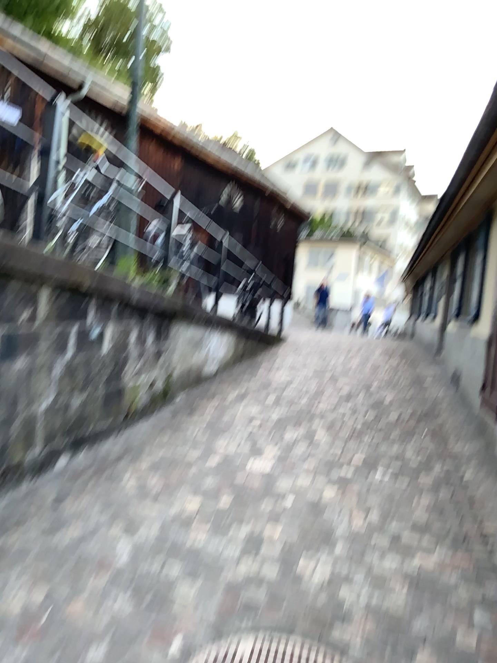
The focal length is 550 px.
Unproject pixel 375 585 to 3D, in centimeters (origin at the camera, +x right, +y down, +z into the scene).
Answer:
(57, 117, 248)

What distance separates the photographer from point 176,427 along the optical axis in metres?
4.42

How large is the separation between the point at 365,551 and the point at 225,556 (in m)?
0.72

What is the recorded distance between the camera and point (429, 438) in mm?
4746

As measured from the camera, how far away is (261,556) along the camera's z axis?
2.62 metres

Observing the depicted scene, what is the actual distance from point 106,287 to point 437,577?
8.93 feet

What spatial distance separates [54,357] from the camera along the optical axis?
339 cm

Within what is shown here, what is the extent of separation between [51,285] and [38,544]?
57.8 inches

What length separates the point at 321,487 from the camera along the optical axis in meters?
3.52

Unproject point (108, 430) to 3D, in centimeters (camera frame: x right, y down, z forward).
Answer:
(-105, 80, 418)

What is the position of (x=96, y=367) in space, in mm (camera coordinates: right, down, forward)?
(-1074, 308, 3904)

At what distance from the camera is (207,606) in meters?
2.21

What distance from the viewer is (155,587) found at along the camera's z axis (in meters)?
2.30

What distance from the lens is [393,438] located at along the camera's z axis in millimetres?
4637

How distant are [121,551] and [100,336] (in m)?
1.76

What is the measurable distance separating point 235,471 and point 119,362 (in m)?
1.29

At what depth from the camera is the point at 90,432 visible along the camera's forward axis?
394cm

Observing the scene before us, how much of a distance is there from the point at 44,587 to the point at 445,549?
1.98 meters
